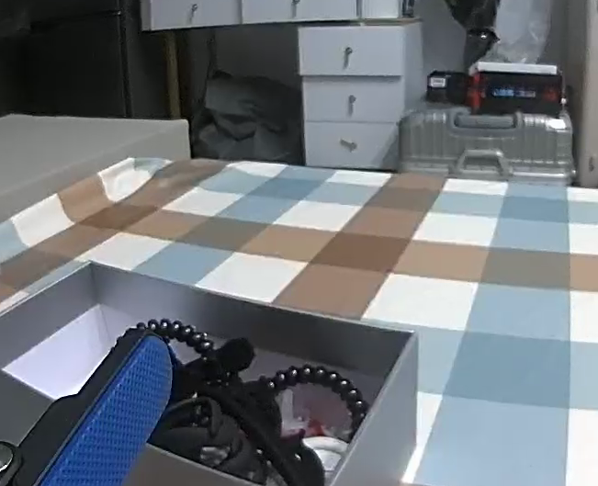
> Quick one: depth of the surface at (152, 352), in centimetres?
The depth is 11.3 centimetres.
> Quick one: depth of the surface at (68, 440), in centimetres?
The depth is 8.2 centimetres.
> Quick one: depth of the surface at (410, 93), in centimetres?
The depth is 173.8 centimetres.
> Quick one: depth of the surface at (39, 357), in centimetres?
The depth is 26.7 centimetres.
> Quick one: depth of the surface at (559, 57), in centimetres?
The depth is 185.0 centimetres.
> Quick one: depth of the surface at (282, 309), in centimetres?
The depth is 24.3 centimetres.
